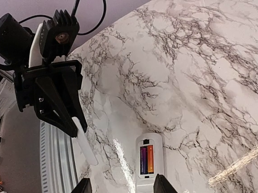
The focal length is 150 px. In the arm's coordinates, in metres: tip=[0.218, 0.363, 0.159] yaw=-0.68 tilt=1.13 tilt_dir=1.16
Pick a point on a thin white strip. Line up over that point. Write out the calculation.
Thin white strip: at (86, 145)
Where the gripper would land: (169, 188)
Gap right in the picture ~ -0.063 m
Gap up in the picture ~ 0.048 m
Picture right, in the arm's axes = (cos(yaw), sin(yaw)) = (cos(-0.68), sin(-0.68)) = (0.778, -0.629)
Picture up, in the arm's axes = (-sin(yaw), cos(yaw)) = (0.629, 0.778)
Move = gap right * picture right + gap up * picture up = -0.063 * (0.778, -0.629) + 0.048 * (0.629, 0.778) = (-0.019, 0.077) m
New position = tip + move = (0.218, 0.363) + (-0.019, 0.077) = (0.199, 0.440) m
Distance to move = sqrt((-0.019)**2 + 0.077**2) = 0.079 m
Lined up before moving (within 0.02 m)? 0.079 >= 0.02, so no
